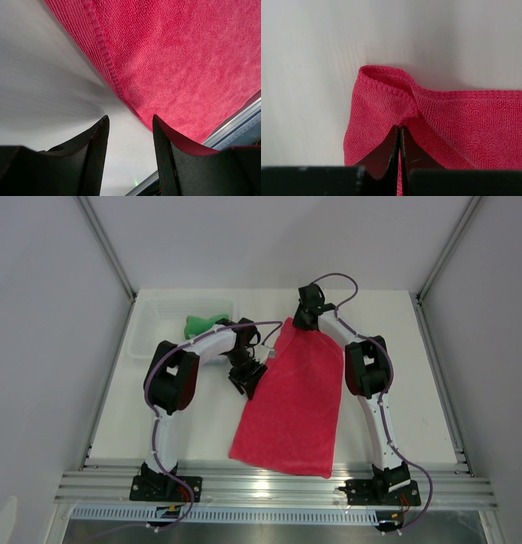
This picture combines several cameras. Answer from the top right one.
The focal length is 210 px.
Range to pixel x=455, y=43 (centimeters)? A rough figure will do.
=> 15cm.
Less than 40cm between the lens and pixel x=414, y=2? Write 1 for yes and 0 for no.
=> 1
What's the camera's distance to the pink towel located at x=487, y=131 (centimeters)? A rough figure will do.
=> 15cm.
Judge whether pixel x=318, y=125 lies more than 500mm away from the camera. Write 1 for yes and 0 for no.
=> 0
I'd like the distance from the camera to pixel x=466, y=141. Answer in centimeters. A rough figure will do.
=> 15cm.
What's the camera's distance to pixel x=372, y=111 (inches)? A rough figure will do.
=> 7in.
